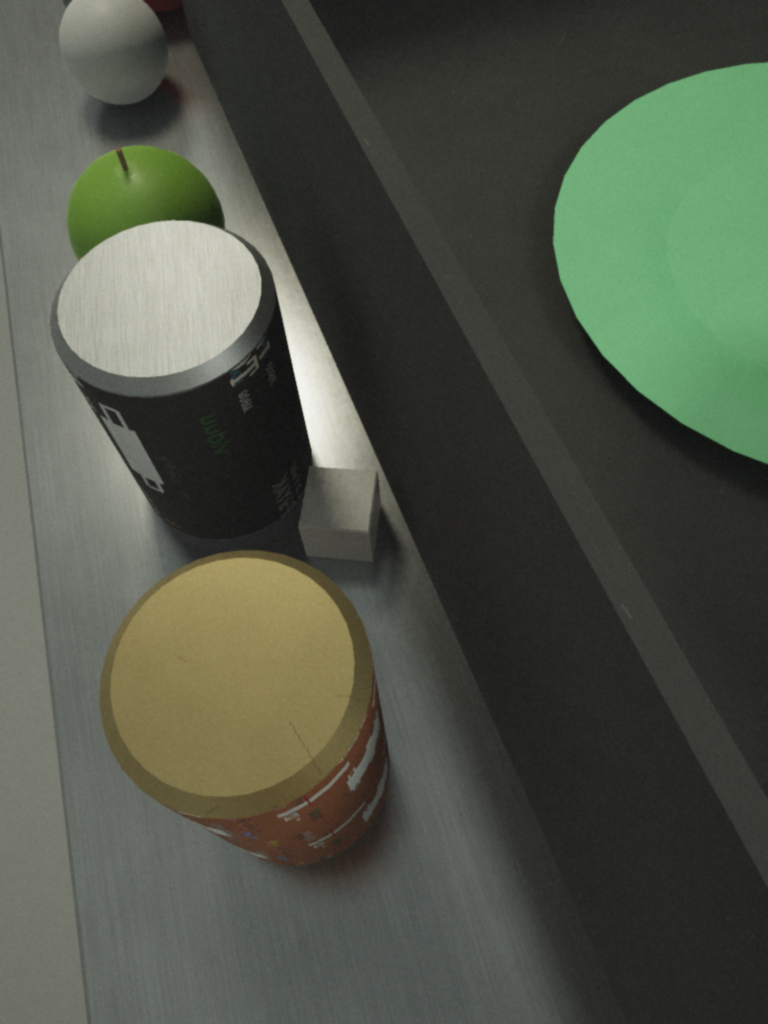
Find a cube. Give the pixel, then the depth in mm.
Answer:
[340,513], 323 mm

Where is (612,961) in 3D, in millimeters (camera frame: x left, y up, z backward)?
(-70, -137, -255)

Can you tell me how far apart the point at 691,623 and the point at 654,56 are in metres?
0.346

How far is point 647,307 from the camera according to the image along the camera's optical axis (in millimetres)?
382

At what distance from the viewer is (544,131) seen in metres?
0.456

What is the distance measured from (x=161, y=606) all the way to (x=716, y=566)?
0.226m

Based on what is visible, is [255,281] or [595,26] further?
[595,26]

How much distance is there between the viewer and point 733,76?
44.8 centimetres

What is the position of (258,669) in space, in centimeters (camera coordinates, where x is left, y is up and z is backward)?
(3.0, -3.7, -19.8)

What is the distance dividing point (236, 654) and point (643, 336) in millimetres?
255

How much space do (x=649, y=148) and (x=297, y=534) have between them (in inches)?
10.74

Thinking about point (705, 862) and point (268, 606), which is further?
point (268, 606)

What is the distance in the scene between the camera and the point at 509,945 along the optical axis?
27.7 centimetres

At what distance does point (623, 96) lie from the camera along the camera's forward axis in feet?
1.530

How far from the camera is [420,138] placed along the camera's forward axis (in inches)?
18.00

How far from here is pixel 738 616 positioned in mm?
323

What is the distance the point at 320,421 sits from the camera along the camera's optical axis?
1.237 ft
